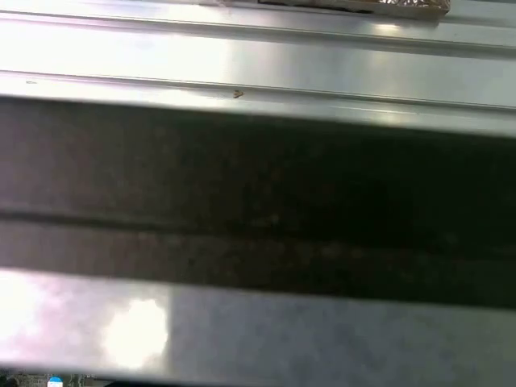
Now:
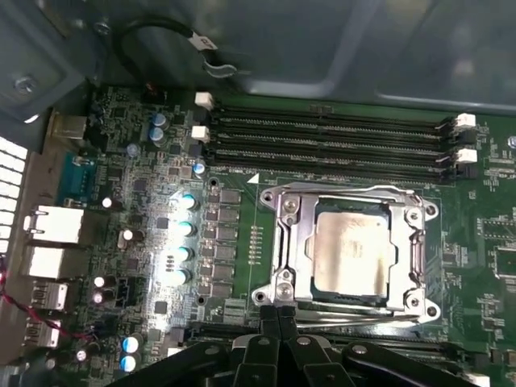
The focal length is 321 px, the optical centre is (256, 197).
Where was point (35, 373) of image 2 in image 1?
out of view
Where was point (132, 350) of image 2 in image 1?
out of view
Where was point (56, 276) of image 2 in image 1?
out of view
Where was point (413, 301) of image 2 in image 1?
out of view
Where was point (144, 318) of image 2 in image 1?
out of view
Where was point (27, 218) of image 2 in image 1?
out of view
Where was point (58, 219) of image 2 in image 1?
out of view
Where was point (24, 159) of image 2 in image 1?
out of view
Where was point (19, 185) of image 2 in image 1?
out of view
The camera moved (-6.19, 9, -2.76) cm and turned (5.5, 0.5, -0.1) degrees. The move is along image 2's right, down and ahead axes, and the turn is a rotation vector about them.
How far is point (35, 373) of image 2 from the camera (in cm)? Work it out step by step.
Match in image 1: out of view, so can't triangulate
Depth by eye ≈ 15.7 cm
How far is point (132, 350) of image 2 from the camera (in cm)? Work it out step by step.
Match in image 1: out of view, so can't triangulate
Depth by eye ≈ 16.2 cm
